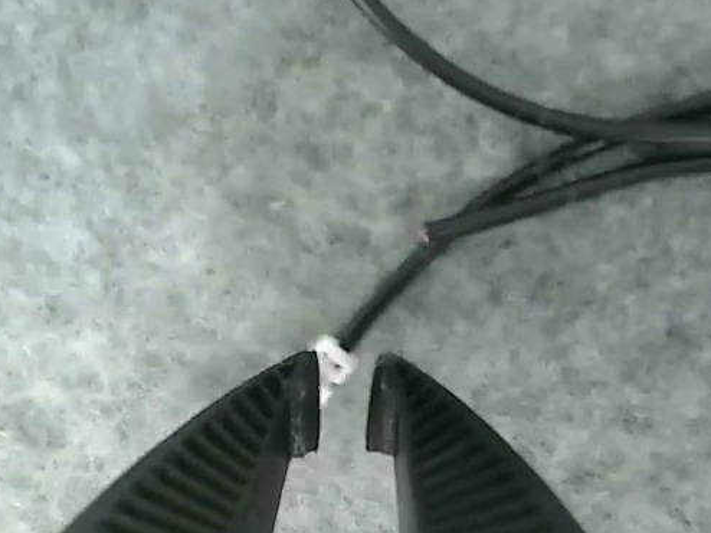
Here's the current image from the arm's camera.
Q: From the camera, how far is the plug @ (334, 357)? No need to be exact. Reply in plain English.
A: Somewhere near 13 cm.
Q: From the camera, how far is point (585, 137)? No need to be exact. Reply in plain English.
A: Somewhere near 12 cm.
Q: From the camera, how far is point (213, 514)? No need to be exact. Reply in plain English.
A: Somewhere near 9 cm.
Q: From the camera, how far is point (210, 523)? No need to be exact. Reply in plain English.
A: Somewhere near 9 cm.
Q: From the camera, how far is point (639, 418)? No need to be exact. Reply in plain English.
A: Somewhere near 13 cm.
